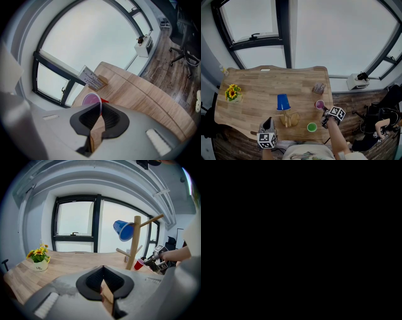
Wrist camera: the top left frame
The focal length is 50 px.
* **camera distance difference the spot at (130,54) vs the red cup at pixel (91,99):** 73.6 centimetres
* **the spot at (140,57) depth estimate:** 76.9 centimetres
* **depth separation the spot at (86,38) to the spot at (69,70):** 13.5 centimetres
* **distance the red cup at pixel (91,99) to the spot at (140,57):** 117.6 centimetres
* **the spot at (86,38) ↔ the spot at (130,54) distance:** 91.4 centimetres
* **the spot at (72,106) depth from viewpoint:** 59.4 centimetres
